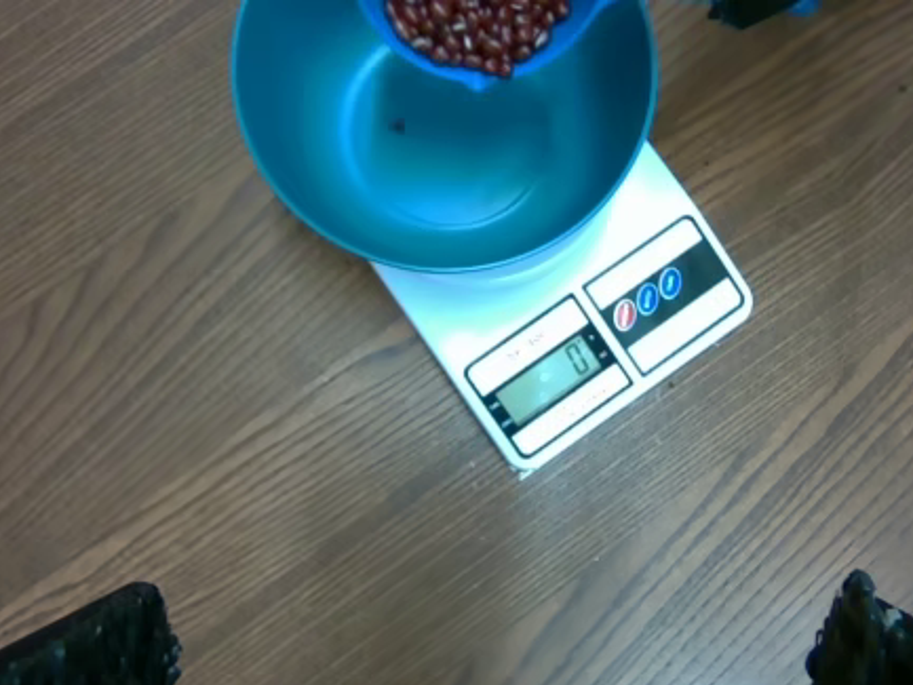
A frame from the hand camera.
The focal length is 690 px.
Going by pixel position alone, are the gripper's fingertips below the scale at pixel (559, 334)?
Yes.
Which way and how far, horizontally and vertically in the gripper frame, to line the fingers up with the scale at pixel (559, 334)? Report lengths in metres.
Right by 0.026m / down by 0.058m.
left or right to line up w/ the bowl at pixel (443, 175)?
Left.
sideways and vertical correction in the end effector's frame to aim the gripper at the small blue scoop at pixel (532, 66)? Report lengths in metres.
Right by 0.009m / up by 0.065m.
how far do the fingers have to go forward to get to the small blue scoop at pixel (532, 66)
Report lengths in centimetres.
About 21.3cm.
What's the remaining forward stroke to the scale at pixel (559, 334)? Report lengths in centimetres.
About 24.7cm.
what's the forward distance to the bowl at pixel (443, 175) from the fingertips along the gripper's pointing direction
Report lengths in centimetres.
About 28.0cm.
